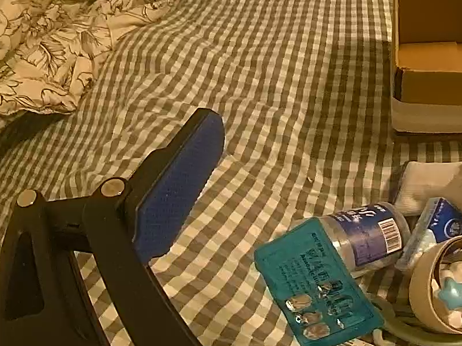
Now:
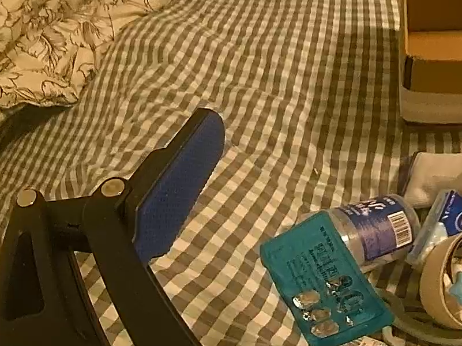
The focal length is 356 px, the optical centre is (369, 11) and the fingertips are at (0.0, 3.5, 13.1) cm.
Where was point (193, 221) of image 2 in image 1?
[189, 226]
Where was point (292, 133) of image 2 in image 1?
[286, 143]
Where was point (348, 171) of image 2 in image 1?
[341, 180]
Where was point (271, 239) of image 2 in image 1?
[265, 245]
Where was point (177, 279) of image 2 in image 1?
[173, 282]
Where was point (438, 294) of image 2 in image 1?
[426, 299]
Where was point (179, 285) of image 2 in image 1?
[175, 287]
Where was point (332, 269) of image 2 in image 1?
[323, 273]
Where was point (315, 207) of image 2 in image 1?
[308, 214]
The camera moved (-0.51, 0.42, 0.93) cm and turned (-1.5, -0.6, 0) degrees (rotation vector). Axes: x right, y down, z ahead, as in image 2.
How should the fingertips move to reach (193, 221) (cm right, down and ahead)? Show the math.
Same point in image 1: (189, 226)
Lens distortion: too large to triangulate
Depth by eye ≈ 20.0 cm
Right of the camera ≈ -12.6 cm
Down from the camera ≈ 15.1 cm
Offset = (right, down, depth) − fingertips = (-12.6, 15.1, 20.0) − (0.0, 3.5, 13.1) = (-12.6, 11.6, 6.9) cm
Between the fingers? no
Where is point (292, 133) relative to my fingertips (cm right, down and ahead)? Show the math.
Same point in image 1: (286, 143)
Lens distortion: too large to triangulate
Depth by eye ≈ 36.5 cm
Right of the camera ≈ -8.4 cm
Down from the camera ≈ 13.3 cm
Offset = (right, down, depth) − fingertips = (-8.4, 13.3, 36.5) − (0.0, 3.5, 13.1) = (-8.4, 9.8, 23.4) cm
Between the fingers? no
